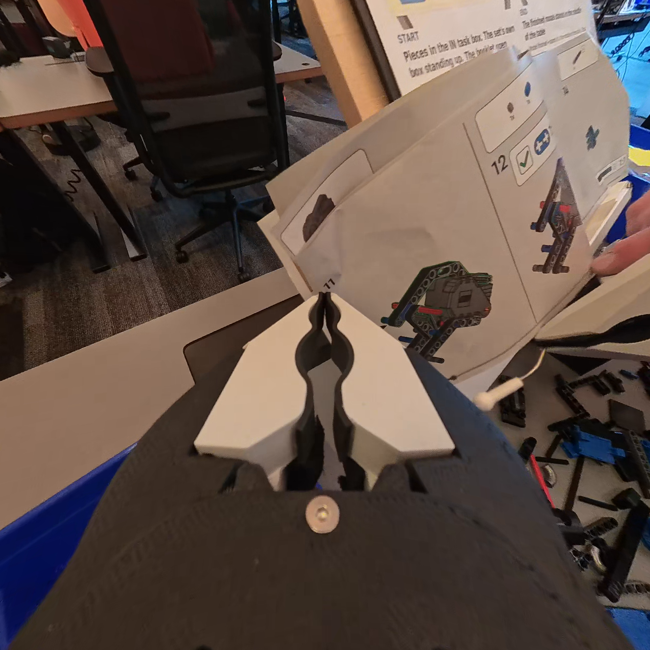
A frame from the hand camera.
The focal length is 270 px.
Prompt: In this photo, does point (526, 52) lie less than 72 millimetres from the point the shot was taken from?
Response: no

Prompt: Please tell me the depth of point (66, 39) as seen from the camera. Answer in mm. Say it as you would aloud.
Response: one thousand two hundred sixteen millimetres

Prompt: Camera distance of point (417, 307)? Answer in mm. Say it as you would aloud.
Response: one hundred forty-three millimetres

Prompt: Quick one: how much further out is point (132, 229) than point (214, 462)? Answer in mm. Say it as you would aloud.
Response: one thousand four hundred thirty-two millimetres

